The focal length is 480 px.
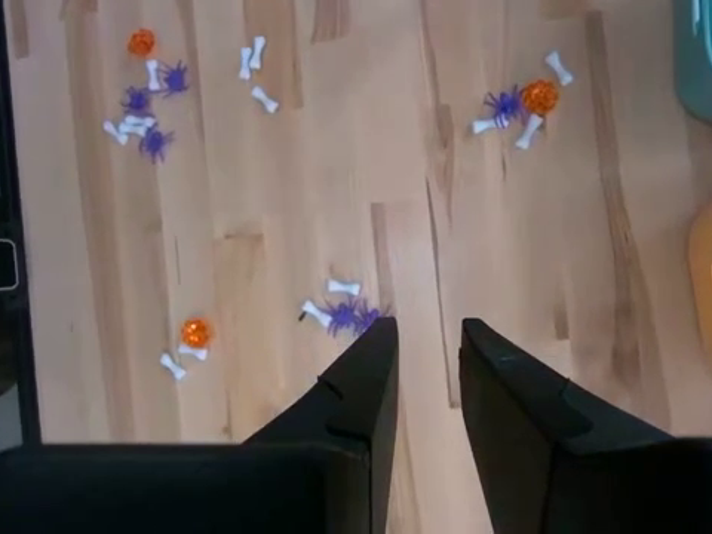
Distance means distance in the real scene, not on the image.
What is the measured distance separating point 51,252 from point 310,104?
0.875 feet

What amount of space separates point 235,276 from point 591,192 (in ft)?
0.894

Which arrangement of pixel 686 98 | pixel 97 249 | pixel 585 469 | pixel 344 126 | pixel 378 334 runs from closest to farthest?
pixel 585 469
pixel 378 334
pixel 686 98
pixel 344 126
pixel 97 249

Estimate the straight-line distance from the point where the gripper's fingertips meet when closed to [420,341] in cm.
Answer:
24.6

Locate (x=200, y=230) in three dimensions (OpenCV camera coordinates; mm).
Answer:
(-125, -29, 398)

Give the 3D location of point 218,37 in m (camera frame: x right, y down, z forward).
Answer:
(-0.110, -0.185, 0.392)

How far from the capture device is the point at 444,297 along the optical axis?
0.344m

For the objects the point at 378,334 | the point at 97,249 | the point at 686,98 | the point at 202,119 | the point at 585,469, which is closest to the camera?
the point at 585,469

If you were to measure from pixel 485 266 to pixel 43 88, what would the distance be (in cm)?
41.3

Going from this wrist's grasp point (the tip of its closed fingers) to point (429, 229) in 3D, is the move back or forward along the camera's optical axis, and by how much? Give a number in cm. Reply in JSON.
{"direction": "forward", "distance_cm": 23.9}

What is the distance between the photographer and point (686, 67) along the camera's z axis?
273 millimetres

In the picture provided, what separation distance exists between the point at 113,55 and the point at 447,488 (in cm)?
44.3

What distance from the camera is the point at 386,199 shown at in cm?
35.6

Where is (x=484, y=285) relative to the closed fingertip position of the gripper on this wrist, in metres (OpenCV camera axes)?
(0.073, -0.005, 0.228)

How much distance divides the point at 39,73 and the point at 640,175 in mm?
501

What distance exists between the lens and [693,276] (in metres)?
0.295

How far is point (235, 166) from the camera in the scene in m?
0.389

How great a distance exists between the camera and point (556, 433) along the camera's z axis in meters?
0.059

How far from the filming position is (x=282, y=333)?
1.244 feet

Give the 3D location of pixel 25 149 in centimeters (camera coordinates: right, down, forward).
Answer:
(-29.3, -10.5, 44.5)

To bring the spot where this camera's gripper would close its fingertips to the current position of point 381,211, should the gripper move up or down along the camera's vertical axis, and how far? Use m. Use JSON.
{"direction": "up", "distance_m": 0.059}

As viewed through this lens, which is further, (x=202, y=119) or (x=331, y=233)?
(x=202, y=119)

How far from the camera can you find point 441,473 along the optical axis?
0.346m

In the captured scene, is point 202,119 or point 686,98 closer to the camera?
point 686,98

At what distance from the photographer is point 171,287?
15.97 inches

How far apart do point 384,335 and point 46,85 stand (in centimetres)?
47.6

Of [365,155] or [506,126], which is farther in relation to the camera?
[365,155]
